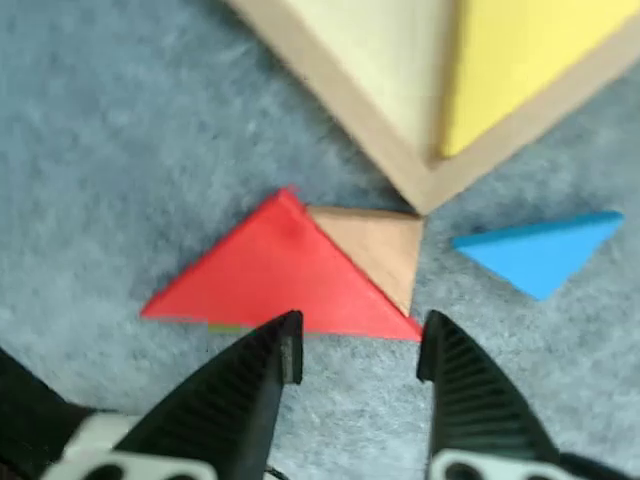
Query: Is it the red triangle located at (271,275) or point (327,451) that's farther from the camera?
Result: point (327,451)
Query: Give the depth of point (114,231) relative to the camera. No need to be exact.
Result: around 15 cm
Query: Measure how far point (356,124) and the red triangle located at (271,275) are from each other. No need to be exact.
Result: around 5 cm
Query: Relative to the camera, is point (304,271) farther off than point (76,335)? Yes or no?
Result: no
Query: What is the depth value of point (418,331)? No need to be exact.
Result: around 15 cm
Query: What is the distance between the camera and point (356,124)? No need to be exact.
Result: around 12 cm
